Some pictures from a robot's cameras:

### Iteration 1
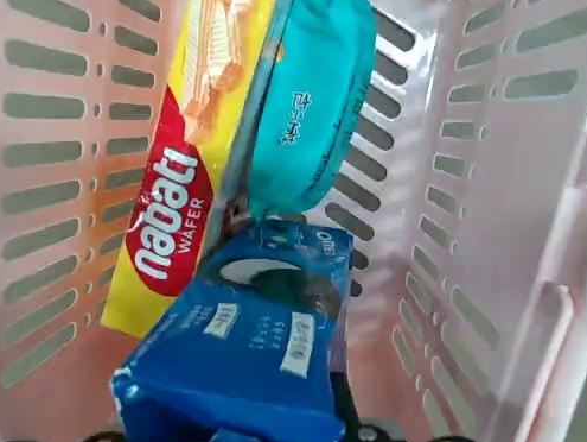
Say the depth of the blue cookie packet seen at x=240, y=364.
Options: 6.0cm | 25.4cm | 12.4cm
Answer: 12.4cm
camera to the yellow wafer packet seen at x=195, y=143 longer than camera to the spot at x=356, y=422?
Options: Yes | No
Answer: Yes

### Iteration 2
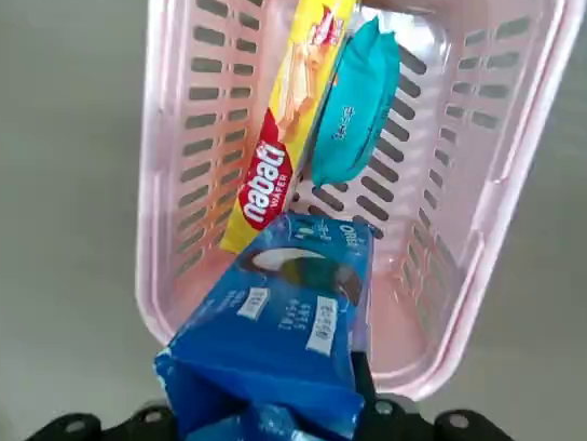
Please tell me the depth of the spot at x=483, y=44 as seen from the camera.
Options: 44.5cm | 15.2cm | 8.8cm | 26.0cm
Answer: 26.0cm
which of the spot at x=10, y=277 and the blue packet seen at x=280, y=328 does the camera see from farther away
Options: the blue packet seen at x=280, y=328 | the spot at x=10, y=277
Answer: the spot at x=10, y=277
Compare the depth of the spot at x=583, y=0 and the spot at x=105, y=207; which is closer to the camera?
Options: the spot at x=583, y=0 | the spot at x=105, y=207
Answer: the spot at x=583, y=0
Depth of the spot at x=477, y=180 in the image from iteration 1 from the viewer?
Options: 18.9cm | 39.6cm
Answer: 18.9cm
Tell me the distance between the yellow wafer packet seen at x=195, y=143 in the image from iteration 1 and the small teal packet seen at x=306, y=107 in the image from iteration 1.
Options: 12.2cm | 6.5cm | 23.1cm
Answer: 6.5cm

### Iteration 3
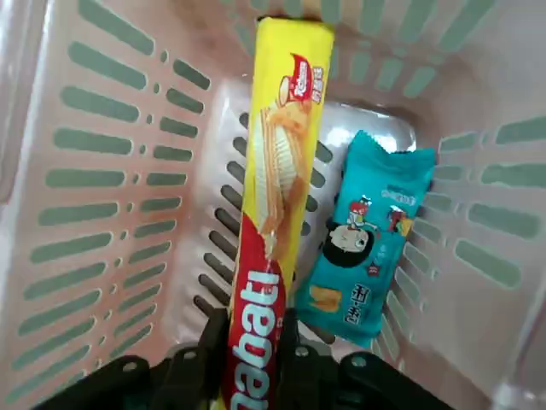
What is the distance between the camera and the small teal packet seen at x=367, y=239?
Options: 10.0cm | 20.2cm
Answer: 20.2cm

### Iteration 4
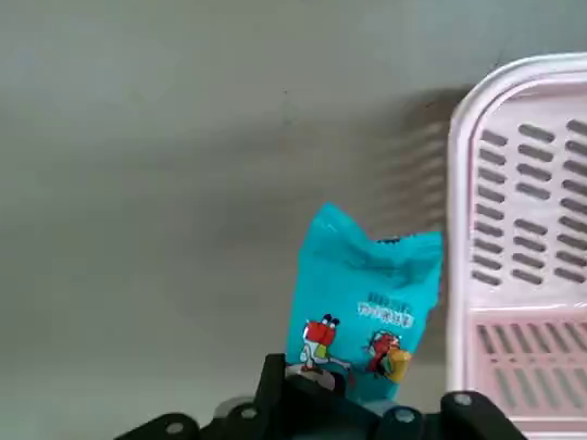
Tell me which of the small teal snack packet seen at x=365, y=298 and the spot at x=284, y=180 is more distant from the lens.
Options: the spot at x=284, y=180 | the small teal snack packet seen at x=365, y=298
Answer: the spot at x=284, y=180
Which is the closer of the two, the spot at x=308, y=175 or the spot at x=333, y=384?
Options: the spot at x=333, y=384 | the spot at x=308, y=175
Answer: the spot at x=333, y=384
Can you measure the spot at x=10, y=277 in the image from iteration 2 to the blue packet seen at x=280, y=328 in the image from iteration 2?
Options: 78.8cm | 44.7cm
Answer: 44.7cm
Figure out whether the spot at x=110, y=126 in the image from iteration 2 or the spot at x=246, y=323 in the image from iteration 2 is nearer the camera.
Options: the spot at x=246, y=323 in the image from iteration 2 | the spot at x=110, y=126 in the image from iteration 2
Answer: the spot at x=246, y=323 in the image from iteration 2
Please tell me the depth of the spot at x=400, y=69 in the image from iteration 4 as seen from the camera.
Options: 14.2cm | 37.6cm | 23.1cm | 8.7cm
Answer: 37.6cm
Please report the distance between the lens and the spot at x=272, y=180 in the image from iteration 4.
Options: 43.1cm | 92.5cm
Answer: 43.1cm
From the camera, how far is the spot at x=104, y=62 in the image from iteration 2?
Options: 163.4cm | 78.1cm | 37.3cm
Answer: 37.3cm
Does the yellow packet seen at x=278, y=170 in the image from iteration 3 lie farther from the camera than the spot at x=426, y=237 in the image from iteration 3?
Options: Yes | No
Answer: No
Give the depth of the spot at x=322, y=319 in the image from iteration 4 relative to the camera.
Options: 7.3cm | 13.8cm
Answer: 13.8cm
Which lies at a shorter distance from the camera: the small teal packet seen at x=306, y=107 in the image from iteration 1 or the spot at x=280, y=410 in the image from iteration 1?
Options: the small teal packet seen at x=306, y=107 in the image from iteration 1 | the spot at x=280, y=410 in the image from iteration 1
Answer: the spot at x=280, y=410 in the image from iteration 1
